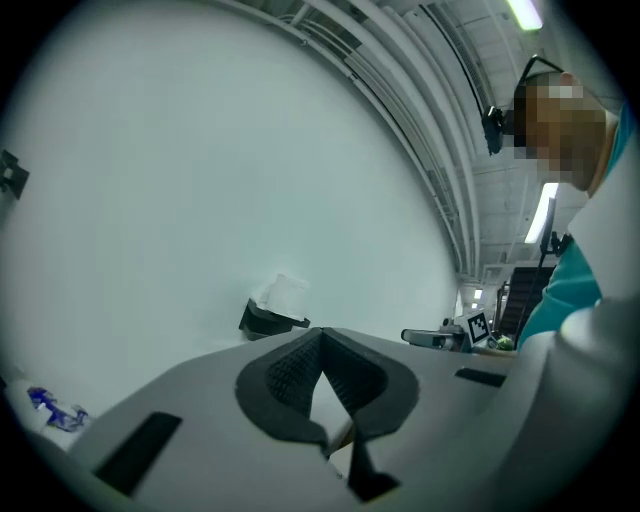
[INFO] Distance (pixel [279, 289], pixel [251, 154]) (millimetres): 421
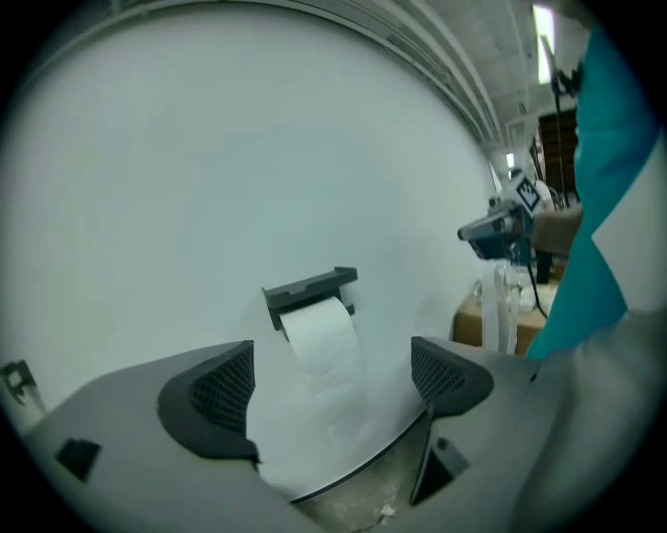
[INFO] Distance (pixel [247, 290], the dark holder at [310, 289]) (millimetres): 128
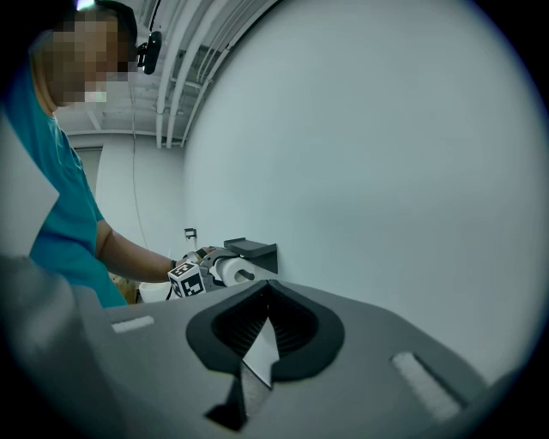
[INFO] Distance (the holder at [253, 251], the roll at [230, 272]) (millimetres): 102
